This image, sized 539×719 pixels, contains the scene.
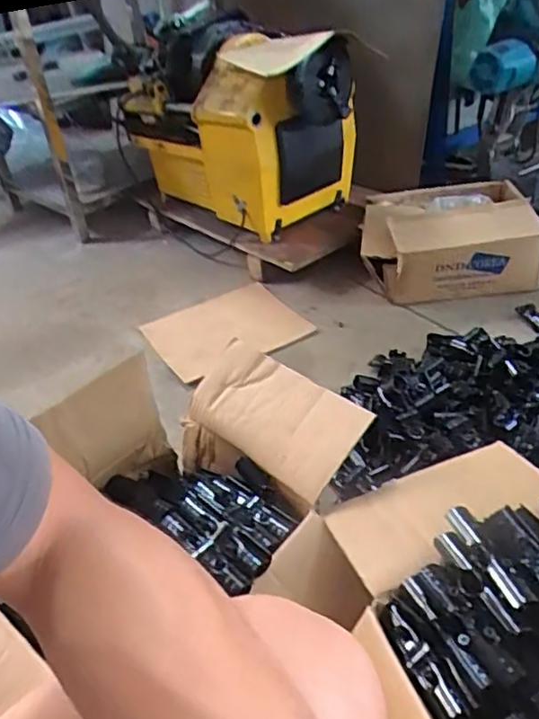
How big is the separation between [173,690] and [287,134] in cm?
135.9

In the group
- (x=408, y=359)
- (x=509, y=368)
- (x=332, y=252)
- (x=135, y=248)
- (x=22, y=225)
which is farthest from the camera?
(x=22, y=225)

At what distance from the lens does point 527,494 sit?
704 millimetres

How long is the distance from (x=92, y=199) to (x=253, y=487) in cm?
139.8

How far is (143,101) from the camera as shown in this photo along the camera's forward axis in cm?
166.5

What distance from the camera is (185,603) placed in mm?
267

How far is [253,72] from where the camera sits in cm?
134.7

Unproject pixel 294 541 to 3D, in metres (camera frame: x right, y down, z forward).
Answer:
(0.029, 0.214, 0.744)

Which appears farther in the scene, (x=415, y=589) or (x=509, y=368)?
(x=509, y=368)

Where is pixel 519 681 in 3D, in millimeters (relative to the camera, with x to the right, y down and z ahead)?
(216, 278, 544)

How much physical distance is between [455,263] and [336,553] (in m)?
0.739

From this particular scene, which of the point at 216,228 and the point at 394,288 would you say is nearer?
the point at 394,288

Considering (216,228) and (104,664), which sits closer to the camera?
(104,664)

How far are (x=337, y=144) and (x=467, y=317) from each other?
0.524 metres

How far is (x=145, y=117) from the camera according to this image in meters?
1.686

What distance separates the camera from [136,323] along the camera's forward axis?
1.410 meters

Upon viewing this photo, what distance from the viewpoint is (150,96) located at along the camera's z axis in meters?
1.640

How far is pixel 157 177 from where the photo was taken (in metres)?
1.756

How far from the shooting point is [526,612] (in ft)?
1.861

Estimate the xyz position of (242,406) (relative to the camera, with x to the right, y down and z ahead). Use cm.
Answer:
(-3.8, 6.5, 86.9)

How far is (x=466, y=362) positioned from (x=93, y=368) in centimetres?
74.3

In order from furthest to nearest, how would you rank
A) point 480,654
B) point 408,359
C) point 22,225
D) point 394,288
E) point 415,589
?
point 22,225
point 394,288
point 408,359
point 415,589
point 480,654

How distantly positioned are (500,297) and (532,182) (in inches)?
19.77
